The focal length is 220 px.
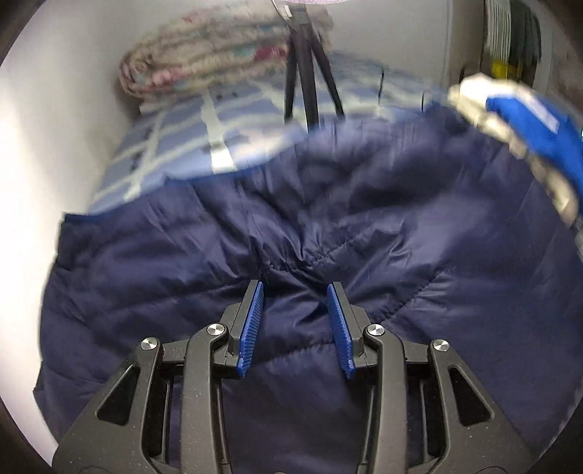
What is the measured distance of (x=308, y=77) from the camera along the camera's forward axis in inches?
9.42

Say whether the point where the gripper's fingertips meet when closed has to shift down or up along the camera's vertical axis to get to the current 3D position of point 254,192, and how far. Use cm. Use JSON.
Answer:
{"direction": "up", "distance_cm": 6.5}

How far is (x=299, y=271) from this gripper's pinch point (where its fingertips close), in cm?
1.3

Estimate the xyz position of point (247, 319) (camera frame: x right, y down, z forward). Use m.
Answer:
(-0.019, 0.036, 0.086)

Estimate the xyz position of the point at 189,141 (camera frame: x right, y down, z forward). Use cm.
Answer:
(-18.0, -15.4, 33.8)

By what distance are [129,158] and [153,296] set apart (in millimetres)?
388

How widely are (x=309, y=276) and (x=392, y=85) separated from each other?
0.606 metres

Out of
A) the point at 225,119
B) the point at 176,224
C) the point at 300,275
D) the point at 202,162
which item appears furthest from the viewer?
the point at 225,119

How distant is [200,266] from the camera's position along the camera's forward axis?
141 millimetres

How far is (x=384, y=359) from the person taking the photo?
0.199 ft

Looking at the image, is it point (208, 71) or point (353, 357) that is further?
point (208, 71)

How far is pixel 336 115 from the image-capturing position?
1.131ft

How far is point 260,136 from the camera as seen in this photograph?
31.0 centimetres

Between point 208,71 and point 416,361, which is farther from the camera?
point 208,71

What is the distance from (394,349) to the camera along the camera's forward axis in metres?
0.064

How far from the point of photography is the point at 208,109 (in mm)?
437

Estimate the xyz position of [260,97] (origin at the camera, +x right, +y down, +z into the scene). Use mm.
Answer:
(-75, -301, 442)

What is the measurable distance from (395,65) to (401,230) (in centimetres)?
164.7

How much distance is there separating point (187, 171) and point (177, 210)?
13.5cm

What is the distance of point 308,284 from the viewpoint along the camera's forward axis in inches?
5.34

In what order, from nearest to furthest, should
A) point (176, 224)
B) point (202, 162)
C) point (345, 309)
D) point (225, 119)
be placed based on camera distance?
point (345, 309), point (176, 224), point (202, 162), point (225, 119)

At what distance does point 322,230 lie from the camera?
15.0 cm

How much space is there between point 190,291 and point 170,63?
69.9 centimetres

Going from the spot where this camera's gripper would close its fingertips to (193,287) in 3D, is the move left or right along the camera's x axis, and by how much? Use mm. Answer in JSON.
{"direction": "left", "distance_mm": 65}

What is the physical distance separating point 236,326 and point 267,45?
0.794m

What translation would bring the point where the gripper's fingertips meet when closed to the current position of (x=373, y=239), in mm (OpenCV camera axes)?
(55, -29, 17)

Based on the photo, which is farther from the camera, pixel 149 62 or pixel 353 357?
pixel 149 62
